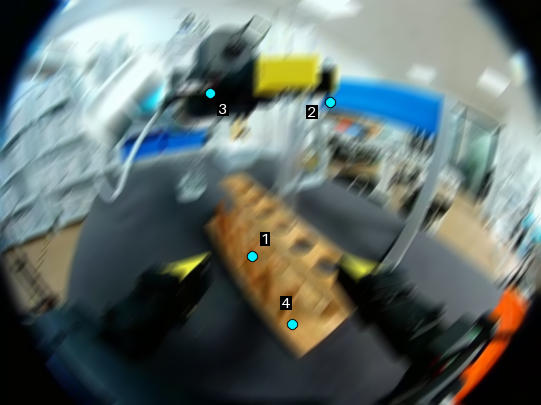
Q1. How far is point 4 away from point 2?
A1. 34.8 centimeters

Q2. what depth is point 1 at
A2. 16.8 centimeters

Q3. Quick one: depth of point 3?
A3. 13.5 centimeters

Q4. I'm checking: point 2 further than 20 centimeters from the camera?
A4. yes

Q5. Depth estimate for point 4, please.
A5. 14.7 centimeters

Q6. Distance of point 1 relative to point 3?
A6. 16.1 centimeters

